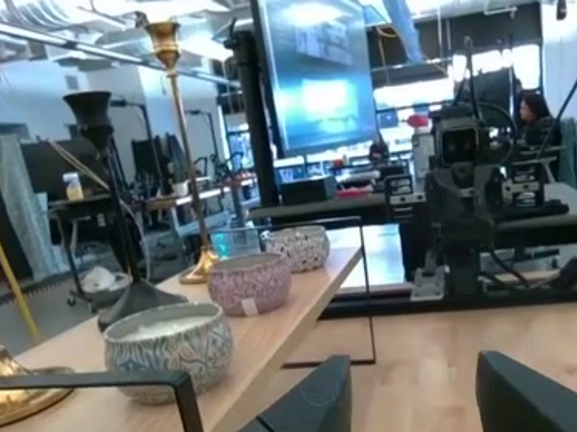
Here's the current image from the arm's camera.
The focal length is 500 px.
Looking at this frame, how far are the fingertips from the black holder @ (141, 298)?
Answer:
roughly 13.0 in
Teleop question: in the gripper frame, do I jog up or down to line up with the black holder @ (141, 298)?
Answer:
down
